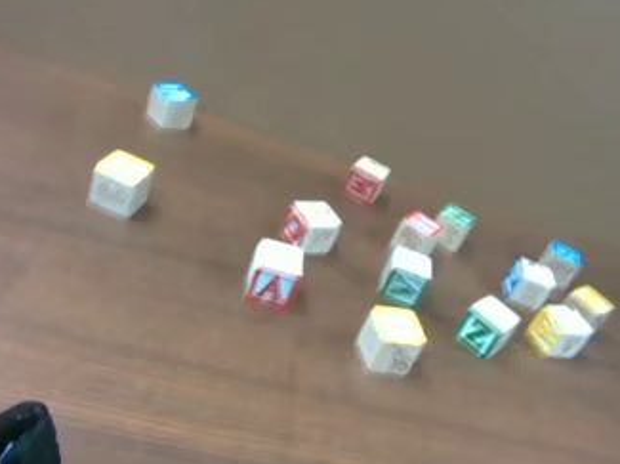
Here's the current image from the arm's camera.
fingertip advance needed to reach the small wooden cube at (x=121, y=184): 30cm
sideways alignment to the small wooden cube at (x=121, y=184): left 16cm
